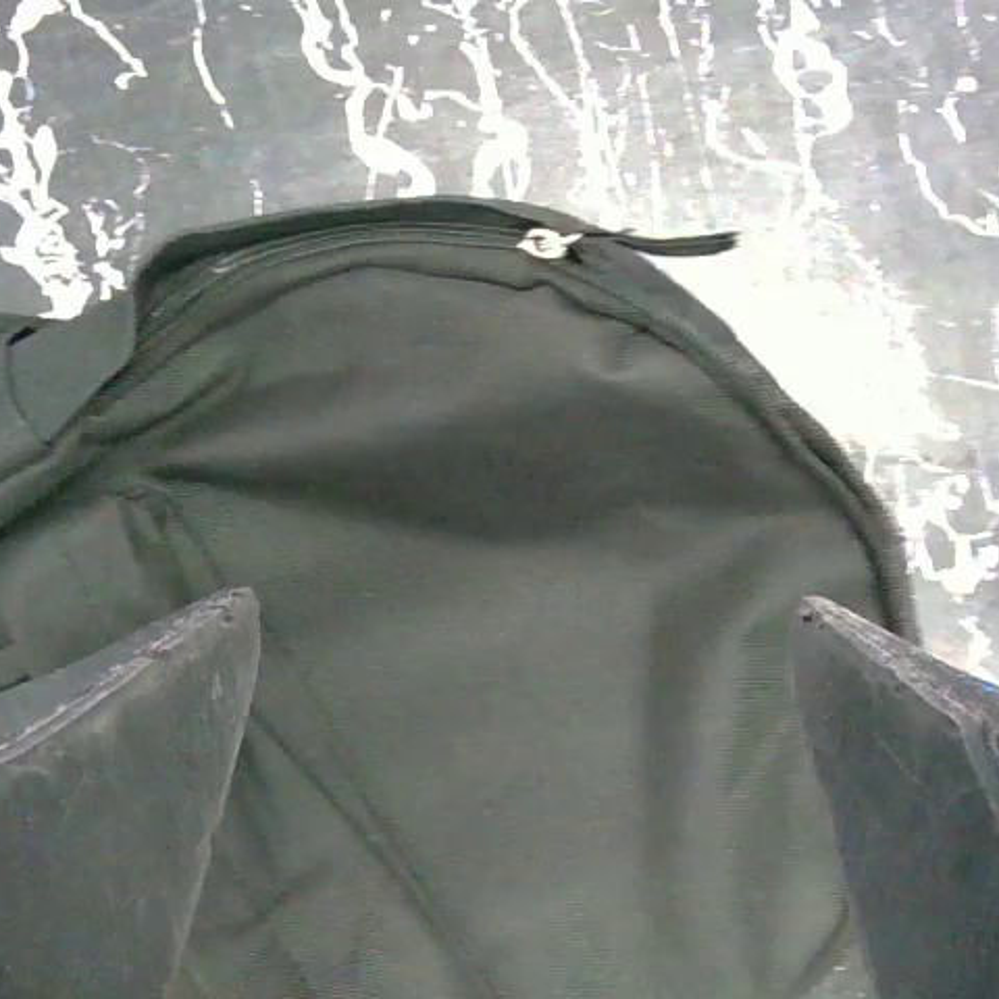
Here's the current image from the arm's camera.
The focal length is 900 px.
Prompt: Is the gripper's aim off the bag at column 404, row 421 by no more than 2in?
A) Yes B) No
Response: B)

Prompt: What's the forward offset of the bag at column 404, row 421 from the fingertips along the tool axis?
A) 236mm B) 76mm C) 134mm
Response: C)

